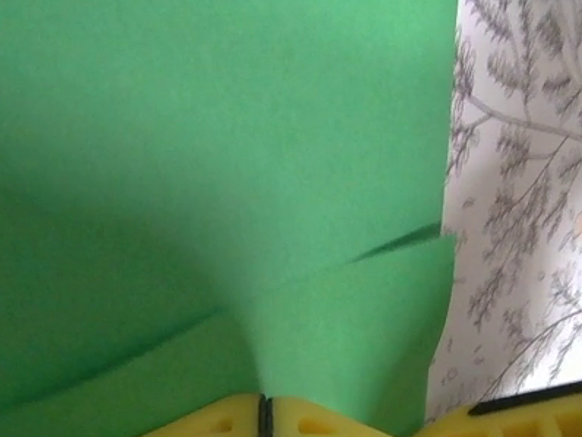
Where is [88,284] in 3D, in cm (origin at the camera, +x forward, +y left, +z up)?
(6.9, 2.5, -0.8)

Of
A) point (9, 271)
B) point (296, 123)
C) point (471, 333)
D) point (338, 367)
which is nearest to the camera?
point (9, 271)

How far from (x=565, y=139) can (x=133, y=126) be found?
13.9 cm

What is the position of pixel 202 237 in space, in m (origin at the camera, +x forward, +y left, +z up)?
(0.080, 0.013, -0.003)

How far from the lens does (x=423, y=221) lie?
0.396 feet

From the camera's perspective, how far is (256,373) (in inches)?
3.67

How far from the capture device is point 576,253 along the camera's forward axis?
0.640ft

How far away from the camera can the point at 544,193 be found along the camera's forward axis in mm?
165

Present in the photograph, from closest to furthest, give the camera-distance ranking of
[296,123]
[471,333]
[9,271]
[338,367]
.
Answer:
[9,271]
[296,123]
[338,367]
[471,333]

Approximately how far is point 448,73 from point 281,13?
4.8 cm

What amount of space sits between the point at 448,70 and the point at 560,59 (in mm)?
56

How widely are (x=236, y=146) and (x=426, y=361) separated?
0.078 meters

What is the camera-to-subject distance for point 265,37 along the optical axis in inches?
3.18

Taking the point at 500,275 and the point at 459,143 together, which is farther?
the point at 500,275

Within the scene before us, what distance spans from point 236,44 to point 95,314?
0.133 ft

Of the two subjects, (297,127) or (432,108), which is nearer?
(297,127)

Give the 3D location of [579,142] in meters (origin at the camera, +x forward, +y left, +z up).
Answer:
(0.176, -0.087, 0.023)

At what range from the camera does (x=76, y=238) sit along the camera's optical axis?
0.218 feet

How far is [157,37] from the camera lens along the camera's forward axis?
0.225 ft

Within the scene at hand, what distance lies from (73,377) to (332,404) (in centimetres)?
5.6

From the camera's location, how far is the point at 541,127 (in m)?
0.154

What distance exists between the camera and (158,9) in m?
0.068

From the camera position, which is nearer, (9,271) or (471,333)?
(9,271)
